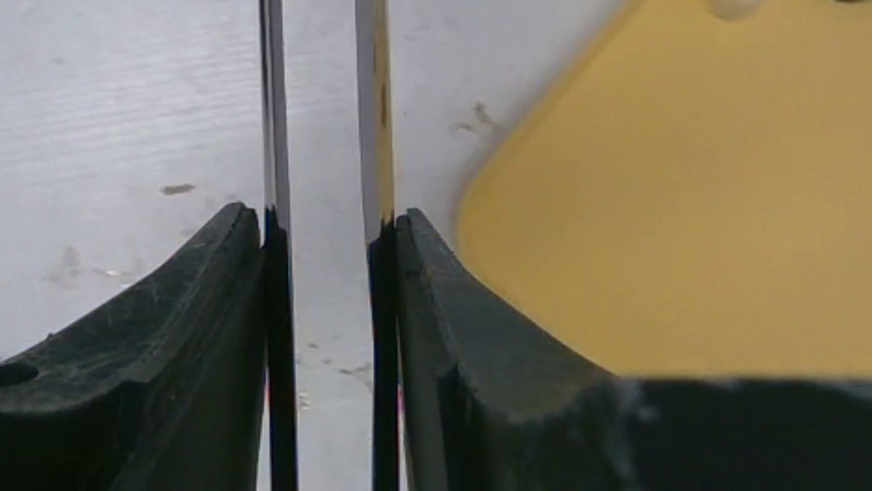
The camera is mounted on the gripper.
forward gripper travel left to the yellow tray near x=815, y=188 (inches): 4.3
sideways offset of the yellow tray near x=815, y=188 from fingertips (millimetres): right by 194
